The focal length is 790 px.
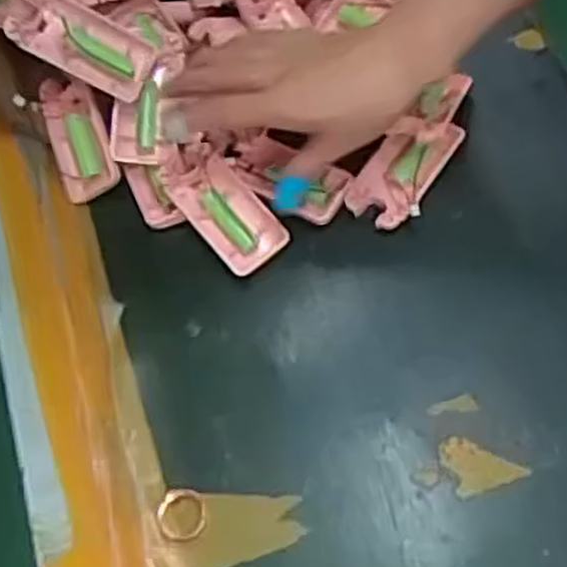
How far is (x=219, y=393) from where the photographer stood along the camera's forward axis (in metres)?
0.50

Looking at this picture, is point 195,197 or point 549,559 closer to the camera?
point 549,559

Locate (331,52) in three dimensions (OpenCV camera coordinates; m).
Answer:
(0.028, -0.135, 0.460)

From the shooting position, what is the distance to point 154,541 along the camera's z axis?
0.45 meters

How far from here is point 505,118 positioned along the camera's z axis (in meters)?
0.56

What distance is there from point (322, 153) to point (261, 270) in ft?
0.29

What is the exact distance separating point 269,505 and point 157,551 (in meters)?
0.07

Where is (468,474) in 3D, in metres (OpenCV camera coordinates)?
(0.105, 0.109, 0.461)

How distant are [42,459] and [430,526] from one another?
8.78 inches

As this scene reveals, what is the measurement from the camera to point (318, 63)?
0.47m

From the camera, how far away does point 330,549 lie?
0.45 metres

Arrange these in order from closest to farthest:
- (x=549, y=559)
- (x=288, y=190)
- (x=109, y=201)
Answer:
(x=549, y=559) < (x=288, y=190) < (x=109, y=201)

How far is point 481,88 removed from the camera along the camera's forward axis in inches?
22.05

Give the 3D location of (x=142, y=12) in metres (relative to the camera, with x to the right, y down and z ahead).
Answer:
(-0.097, -0.188, 0.540)

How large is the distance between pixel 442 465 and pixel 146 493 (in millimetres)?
172

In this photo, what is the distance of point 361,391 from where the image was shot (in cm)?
49.1

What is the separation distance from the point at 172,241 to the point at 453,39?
22.8 cm

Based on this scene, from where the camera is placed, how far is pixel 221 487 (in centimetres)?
47.2

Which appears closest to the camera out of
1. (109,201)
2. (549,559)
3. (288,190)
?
(549,559)

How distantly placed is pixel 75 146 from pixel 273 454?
0.26 metres

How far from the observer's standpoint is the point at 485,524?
0.45 meters

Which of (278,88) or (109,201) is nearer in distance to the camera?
(278,88)

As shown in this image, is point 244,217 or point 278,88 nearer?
point 278,88
